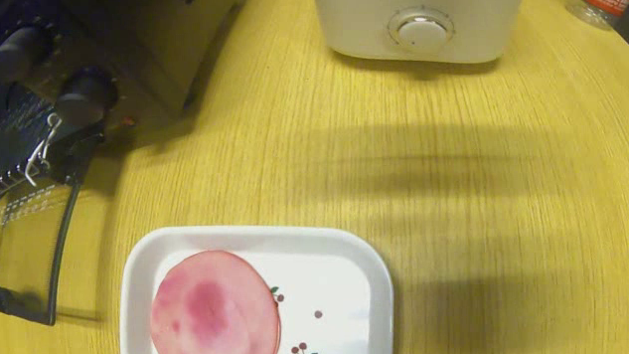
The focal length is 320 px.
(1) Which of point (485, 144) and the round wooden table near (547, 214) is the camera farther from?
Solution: point (485, 144)
